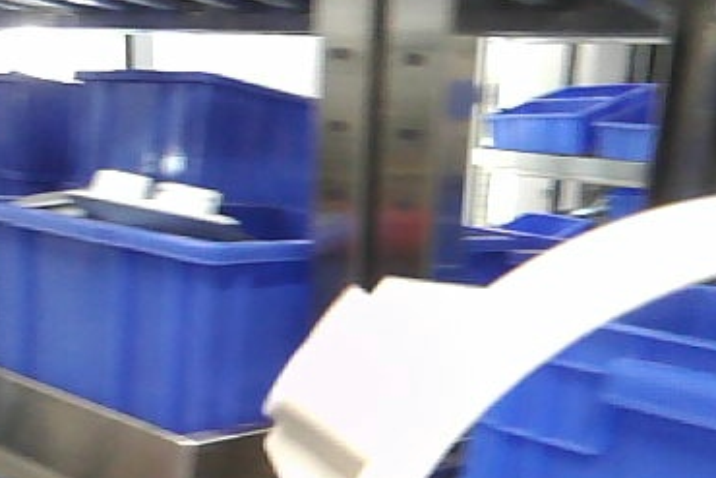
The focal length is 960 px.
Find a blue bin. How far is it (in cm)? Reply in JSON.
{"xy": [171, 329], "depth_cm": 74.4}
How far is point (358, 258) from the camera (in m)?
0.733
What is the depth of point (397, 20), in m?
0.710
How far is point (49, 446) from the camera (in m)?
0.826
